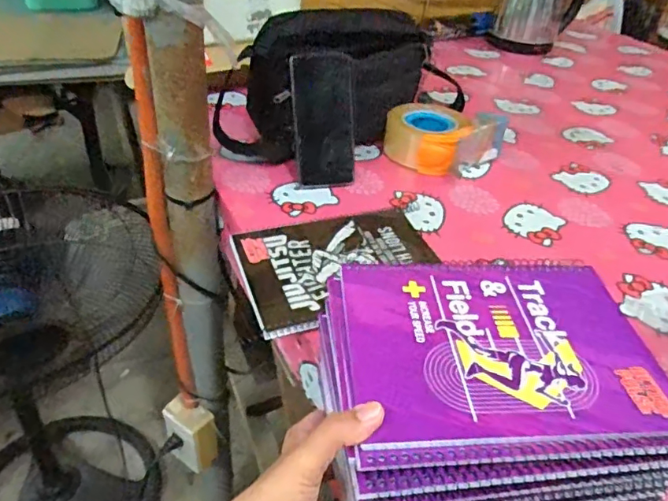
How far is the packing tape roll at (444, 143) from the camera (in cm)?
76.8
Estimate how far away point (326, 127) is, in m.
0.674
